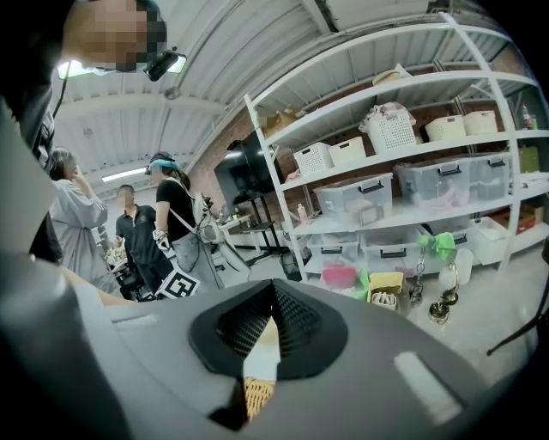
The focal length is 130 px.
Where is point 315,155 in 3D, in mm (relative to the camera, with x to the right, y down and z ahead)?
(325, -461, 895)

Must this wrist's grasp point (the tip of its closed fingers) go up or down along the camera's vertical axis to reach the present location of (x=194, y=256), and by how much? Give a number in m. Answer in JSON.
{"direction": "down", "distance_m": 0.226}

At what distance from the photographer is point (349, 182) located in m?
1.07

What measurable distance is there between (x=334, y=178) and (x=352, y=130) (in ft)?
1.81

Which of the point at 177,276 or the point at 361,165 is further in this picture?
the point at 361,165

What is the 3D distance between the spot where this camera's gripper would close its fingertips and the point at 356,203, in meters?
0.80

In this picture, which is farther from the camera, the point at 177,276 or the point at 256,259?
the point at 256,259

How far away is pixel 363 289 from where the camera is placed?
2.607ft

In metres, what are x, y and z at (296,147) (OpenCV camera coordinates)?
(0.282, -0.809, 1.381)

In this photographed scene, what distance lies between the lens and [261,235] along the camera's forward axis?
2287mm

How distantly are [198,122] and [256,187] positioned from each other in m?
2.04

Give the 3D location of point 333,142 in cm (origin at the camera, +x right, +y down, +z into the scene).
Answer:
(66.1, -81.1, 121.2)

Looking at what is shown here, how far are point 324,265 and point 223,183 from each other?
1.74 m

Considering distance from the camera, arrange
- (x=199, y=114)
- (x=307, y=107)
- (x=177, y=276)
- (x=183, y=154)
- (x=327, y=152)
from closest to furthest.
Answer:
(x=177, y=276)
(x=327, y=152)
(x=307, y=107)
(x=199, y=114)
(x=183, y=154)

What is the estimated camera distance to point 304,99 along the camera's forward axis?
104.9 centimetres

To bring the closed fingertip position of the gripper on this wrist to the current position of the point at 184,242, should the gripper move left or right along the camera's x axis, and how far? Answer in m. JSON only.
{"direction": "left", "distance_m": 0.599}

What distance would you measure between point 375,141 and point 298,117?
2.220 feet

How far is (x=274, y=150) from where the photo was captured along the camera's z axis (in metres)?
1.19

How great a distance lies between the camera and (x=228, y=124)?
1.96 meters

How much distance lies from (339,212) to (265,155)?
29.98 inches

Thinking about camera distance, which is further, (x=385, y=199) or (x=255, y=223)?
(x=255, y=223)

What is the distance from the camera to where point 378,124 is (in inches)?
21.00

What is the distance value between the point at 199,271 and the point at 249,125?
2.04 metres

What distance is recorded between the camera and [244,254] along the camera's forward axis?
2404mm

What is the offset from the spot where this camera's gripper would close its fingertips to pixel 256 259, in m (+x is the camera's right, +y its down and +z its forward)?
(-0.236, 0.593, 1.797)

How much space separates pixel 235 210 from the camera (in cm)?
229.9

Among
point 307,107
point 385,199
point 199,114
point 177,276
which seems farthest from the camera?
point 199,114
